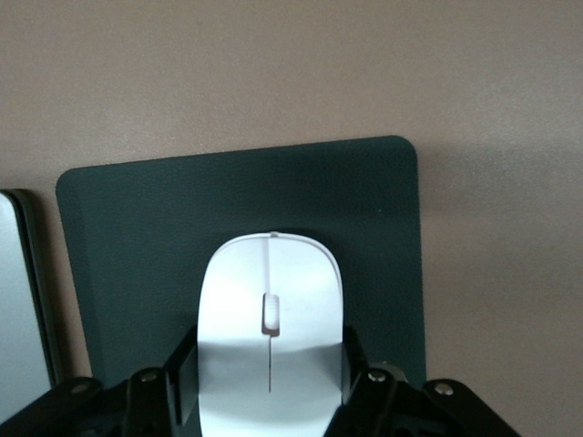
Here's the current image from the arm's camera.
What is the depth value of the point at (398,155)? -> 0.156 m
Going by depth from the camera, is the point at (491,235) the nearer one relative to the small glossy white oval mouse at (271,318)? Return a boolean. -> false
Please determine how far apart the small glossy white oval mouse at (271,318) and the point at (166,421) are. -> 0.054 m
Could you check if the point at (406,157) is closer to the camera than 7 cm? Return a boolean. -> false
